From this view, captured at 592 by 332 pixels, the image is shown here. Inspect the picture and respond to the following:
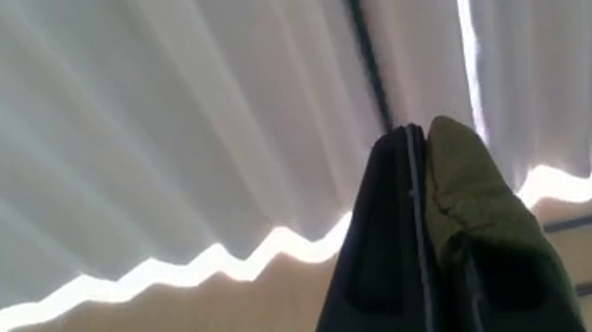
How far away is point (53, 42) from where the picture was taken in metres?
0.927

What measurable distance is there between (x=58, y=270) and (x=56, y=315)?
142 mm

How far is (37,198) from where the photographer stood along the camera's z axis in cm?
121.7

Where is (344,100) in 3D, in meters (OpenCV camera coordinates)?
(0.090, -0.122, 1.008)

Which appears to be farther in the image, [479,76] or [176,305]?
[176,305]

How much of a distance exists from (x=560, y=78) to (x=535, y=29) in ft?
0.416

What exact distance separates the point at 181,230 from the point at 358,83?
560mm

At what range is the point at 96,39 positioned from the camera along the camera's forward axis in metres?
0.930

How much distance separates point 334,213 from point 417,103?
36.0cm

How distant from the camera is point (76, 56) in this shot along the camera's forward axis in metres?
0.947

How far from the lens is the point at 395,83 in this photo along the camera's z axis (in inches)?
40.14

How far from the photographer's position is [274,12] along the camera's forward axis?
2.935 ft

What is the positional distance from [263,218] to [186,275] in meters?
0.262

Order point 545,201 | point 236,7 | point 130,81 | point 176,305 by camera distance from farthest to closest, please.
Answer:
1. point 176,305
2. point 545,201
3. point 130,81
4. point 236,7

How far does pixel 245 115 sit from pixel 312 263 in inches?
17.87

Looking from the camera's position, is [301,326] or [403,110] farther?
[301,326]

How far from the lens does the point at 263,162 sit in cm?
112.6

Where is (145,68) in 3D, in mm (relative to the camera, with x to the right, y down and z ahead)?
(-249, -167, 983)

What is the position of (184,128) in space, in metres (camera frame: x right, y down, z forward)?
(-0.206, -0.072, 1.089)

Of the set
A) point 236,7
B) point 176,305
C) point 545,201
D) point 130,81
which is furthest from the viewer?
point 176,305

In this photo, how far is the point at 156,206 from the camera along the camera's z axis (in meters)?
1.227

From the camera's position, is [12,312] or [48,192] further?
[12,312]

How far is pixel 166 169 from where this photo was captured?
1136mm
